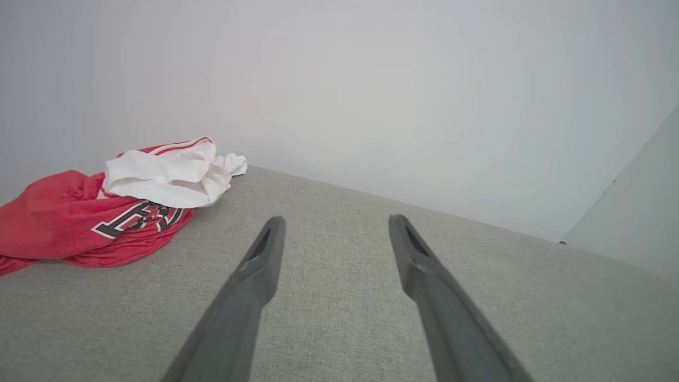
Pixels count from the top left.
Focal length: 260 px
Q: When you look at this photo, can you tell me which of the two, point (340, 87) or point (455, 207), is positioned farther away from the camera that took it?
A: point (455, 207)
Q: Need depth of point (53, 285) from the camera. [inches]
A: roughly 8.2 inches
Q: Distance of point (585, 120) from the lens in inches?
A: roughly 20.6 inches
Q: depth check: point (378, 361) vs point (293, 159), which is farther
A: point (293, 159)
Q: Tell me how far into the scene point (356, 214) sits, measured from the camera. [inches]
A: roughly 14.9 inches
